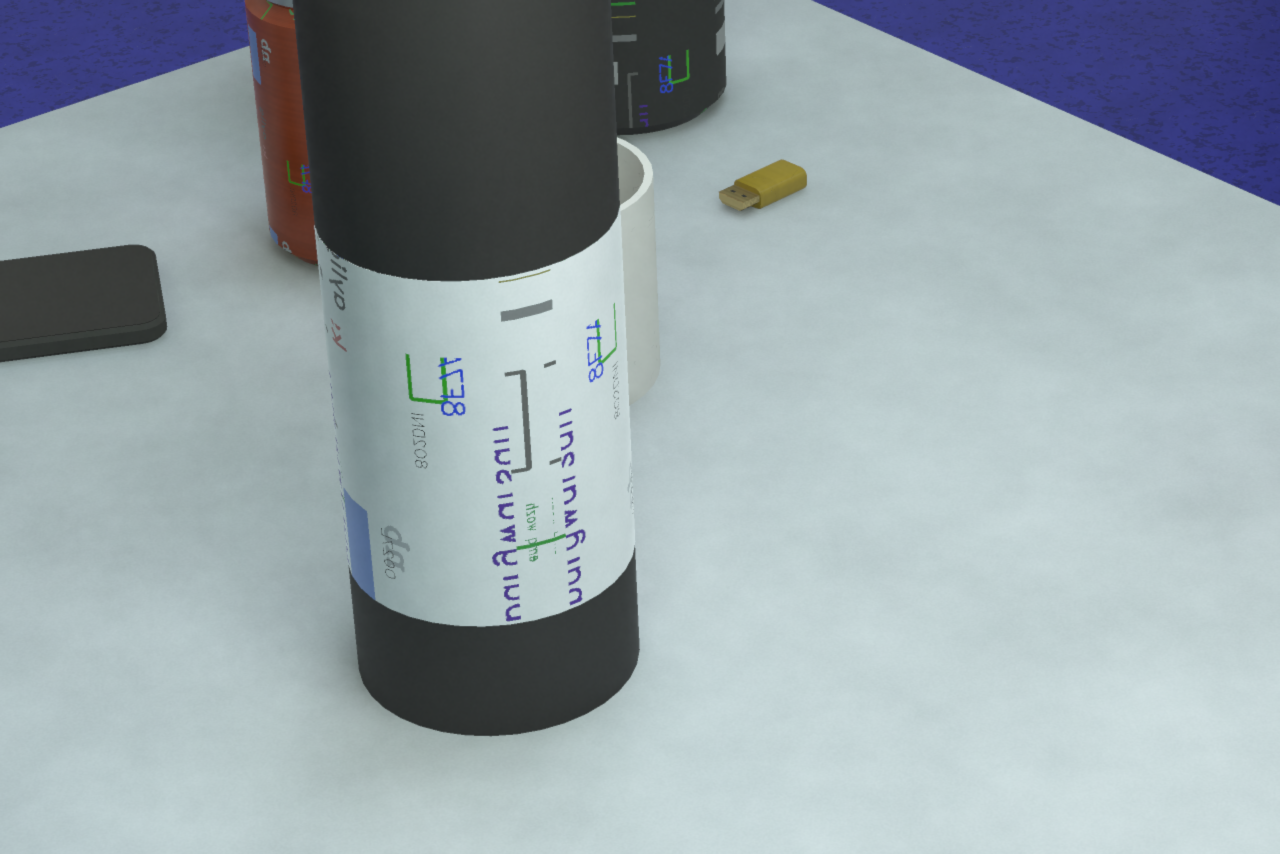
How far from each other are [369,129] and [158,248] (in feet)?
1.303

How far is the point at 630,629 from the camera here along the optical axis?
982 millimetres

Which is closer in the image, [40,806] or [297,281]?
[40,806]

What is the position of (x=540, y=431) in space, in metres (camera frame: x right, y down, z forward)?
(-0.028, 0.001, 0.916)

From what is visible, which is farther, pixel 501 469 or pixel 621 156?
pixel 621 156

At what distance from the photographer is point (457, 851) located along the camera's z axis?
0.918m

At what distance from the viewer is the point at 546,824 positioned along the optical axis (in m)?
0.927

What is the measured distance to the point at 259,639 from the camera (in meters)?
1.014

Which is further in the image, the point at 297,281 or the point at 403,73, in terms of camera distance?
the point at 297,281

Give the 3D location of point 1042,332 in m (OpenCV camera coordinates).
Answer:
(0.146, -0.034, 1.166)

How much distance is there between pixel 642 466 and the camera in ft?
3.596

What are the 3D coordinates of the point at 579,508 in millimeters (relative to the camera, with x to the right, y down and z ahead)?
(-18, 24, 937)

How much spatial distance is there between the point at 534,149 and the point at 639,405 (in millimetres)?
269

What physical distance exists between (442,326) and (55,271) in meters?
0.366

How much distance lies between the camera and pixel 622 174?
3.751ft

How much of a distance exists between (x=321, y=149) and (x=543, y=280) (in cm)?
7.1

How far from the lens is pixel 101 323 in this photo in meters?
1.181

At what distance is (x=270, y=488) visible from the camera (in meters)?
1.093

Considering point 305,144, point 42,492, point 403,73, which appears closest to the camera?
point 403,73

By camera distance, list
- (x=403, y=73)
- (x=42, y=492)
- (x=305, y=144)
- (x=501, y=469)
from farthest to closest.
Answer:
(x=305, y=144)
(x=42, y=492)
(x=501, y=469)
(x=403, y=73)

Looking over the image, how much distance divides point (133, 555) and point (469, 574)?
0.560ft

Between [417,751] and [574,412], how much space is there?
119mm

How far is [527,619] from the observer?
0.946 metres
